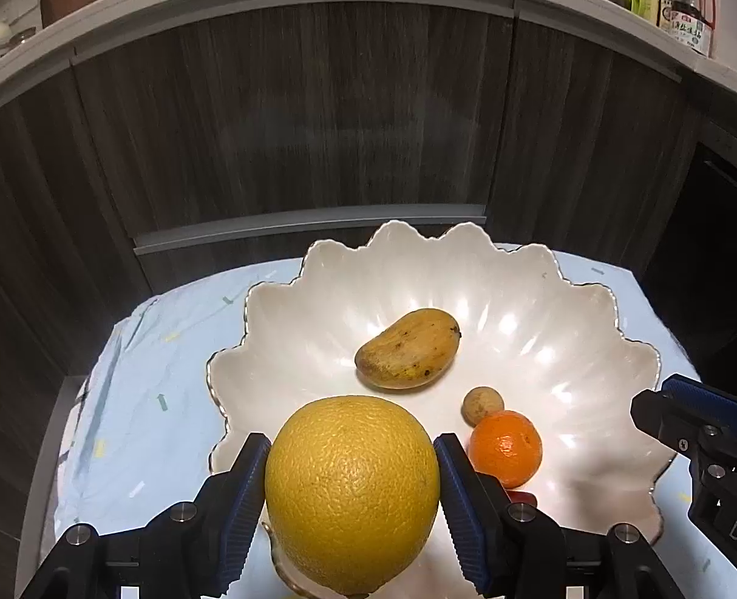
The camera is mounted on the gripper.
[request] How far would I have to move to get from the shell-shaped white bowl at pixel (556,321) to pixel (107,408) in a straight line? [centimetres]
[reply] Around 35.7 cm, point to point.
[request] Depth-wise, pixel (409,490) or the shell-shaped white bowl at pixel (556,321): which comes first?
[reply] Pixel (409,490), by the look of it.
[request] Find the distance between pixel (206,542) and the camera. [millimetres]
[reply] It's roughly 59 mm from the lens.
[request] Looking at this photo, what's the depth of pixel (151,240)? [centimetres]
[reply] It's roughly 52.8 cm from the lens.
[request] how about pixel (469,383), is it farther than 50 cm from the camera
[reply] no
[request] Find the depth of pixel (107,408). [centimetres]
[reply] 22.9 cm, roughly.
